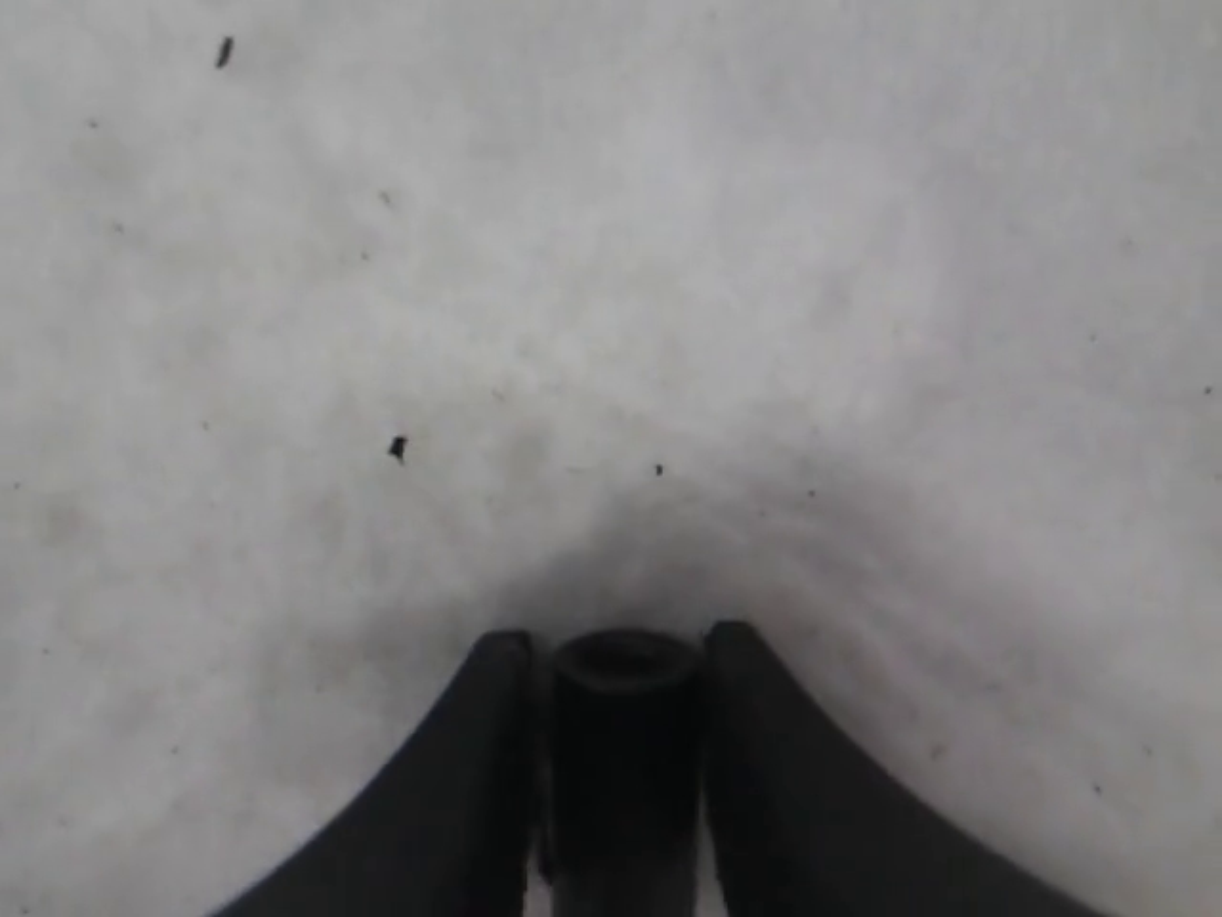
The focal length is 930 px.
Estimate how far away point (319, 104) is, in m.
0.11
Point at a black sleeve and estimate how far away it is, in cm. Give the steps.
Pixel: (619, 749)
Opposite edges: (550, 772), (699, 772)
Size in pixels = 699 − 550 = 149 px
Actual size ≈ 1.7 cm
Depth = focal length × actual size / size in pixels = 930 × 1.7 / 149 = 10.6 cm
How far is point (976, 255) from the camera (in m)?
0.11
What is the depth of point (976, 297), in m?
0.11
